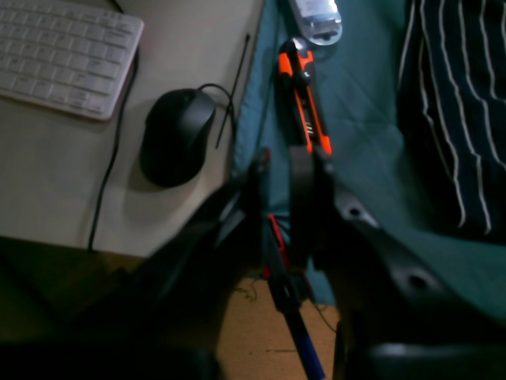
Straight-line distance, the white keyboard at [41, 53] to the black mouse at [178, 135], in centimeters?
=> 19.6cm
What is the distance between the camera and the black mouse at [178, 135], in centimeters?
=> 27.3cm
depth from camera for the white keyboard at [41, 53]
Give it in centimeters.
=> 30.9cm
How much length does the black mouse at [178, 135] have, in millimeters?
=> 103mm
